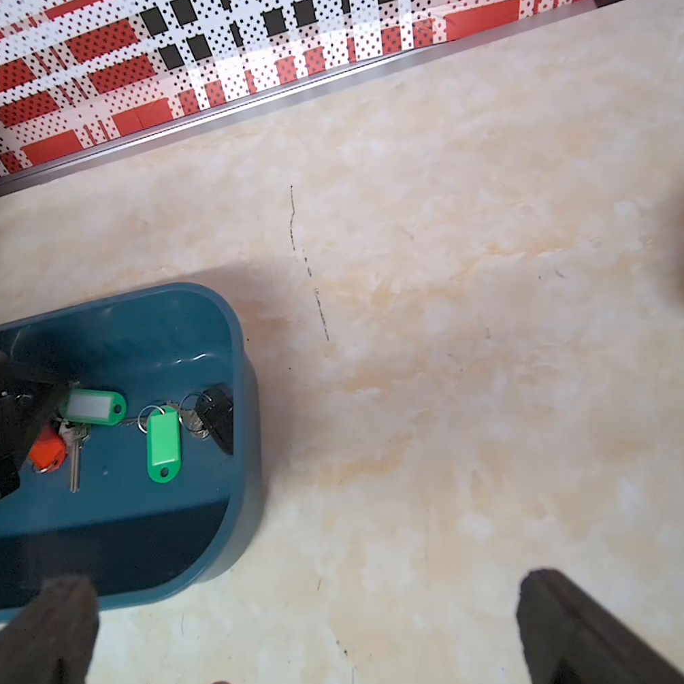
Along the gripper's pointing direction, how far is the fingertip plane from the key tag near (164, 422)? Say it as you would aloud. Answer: Eight inches.
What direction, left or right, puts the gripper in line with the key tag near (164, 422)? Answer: Left.
